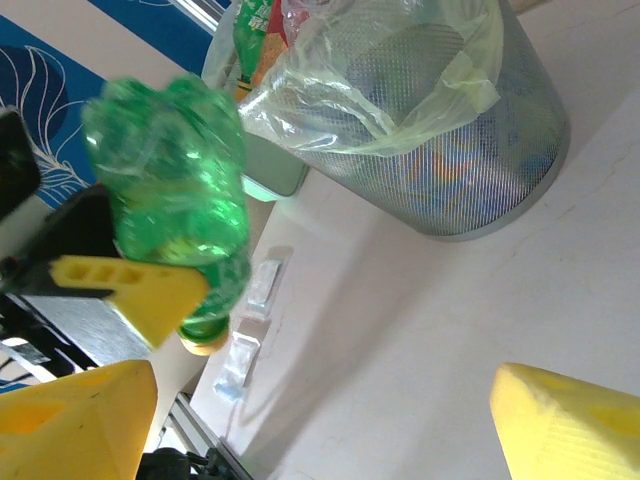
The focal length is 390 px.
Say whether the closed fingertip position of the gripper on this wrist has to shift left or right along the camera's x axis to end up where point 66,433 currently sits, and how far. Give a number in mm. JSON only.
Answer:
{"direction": "left", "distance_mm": 42}

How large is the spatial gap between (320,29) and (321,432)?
1.412 feet

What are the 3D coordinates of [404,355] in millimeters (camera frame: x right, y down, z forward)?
(95, 127, 431)

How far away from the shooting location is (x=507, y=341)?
0.353 meters

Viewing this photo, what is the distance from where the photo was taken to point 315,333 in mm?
562

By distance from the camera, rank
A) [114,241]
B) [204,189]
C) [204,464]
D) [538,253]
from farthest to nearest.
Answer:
[204,464] > [538,253] > [114,241] > [204,189]

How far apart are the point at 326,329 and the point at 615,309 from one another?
33.6 centimetres

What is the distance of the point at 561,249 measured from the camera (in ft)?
1.157

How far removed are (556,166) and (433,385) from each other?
24.7 centimetres

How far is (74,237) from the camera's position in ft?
0.683

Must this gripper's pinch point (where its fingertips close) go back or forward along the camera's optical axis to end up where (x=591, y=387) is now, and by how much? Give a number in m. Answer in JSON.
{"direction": "back", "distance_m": 0.017}

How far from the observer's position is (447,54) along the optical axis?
0.268 m

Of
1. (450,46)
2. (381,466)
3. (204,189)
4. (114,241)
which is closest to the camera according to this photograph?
(204,189)

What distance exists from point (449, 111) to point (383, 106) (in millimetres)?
54

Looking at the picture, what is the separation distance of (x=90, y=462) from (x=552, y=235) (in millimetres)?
396

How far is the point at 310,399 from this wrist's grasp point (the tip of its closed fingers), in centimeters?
45.2

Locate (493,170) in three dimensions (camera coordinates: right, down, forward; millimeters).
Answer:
(158, -63, 352)

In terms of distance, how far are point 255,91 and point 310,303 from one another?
388mm

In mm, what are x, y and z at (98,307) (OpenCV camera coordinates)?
(-87, 27, 154)

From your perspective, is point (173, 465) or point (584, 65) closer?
point (584, 65)

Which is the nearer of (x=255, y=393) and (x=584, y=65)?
(x=584, y=65)

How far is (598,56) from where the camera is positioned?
0.410m

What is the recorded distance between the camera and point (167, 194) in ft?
0.516

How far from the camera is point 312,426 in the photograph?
0.487 m

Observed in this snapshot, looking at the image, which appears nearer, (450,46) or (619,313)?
(450,46)

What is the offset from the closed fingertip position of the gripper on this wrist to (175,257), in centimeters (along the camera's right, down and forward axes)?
(-6.3, -2.6, 7.6)

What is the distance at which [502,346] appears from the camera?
354 millimetres
